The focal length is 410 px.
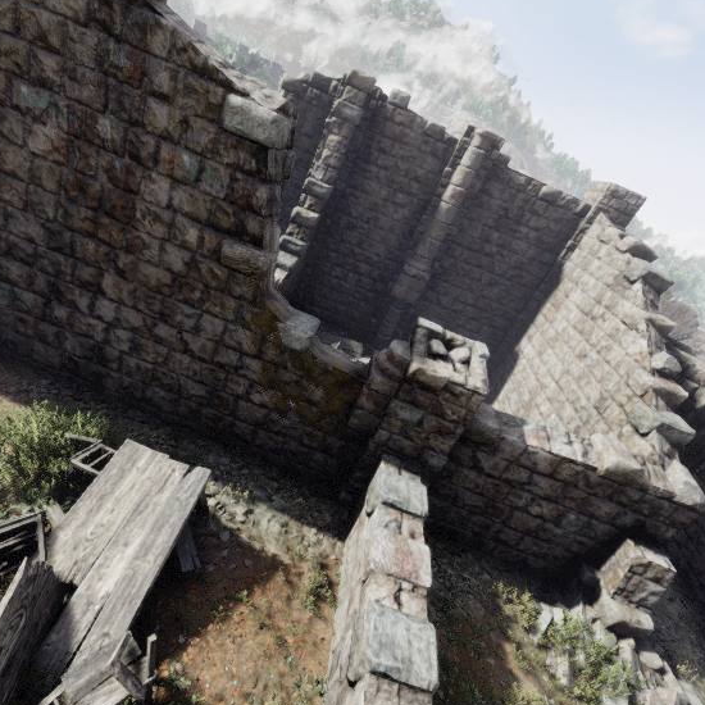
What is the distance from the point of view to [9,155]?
6.26 metres

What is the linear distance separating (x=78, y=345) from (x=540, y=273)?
14379 mm

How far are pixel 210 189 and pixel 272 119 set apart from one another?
1374 millimetres

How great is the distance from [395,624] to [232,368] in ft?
15.6

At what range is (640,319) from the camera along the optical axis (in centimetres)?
970

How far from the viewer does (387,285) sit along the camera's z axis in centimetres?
1578

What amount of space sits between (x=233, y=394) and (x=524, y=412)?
933 cm

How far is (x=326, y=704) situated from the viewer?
4896 mm

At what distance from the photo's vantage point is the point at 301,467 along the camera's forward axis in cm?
820

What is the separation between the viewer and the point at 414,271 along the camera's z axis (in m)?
14.8

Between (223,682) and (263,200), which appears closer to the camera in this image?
(223,682)

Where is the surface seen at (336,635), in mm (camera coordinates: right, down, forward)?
(-220, 3849, 5595)

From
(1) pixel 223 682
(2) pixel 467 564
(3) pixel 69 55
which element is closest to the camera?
(1) pixel 223 682

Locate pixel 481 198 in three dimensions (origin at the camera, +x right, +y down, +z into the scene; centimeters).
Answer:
(447, -538, 1429)

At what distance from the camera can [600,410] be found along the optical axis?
976 centimetres

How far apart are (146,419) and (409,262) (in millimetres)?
10344

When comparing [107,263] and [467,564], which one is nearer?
[107,263]

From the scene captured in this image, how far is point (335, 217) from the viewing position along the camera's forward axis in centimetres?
1516

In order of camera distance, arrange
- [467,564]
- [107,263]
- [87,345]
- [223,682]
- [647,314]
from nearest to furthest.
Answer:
[223,682] < [107,263] < [87,345] < [467,564] < [647,314]

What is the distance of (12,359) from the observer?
7743mm

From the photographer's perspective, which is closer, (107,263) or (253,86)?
(253,86)

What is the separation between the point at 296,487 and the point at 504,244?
1154 cm

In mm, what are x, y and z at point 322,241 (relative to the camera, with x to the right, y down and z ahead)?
(-1131, -4164, 15338)
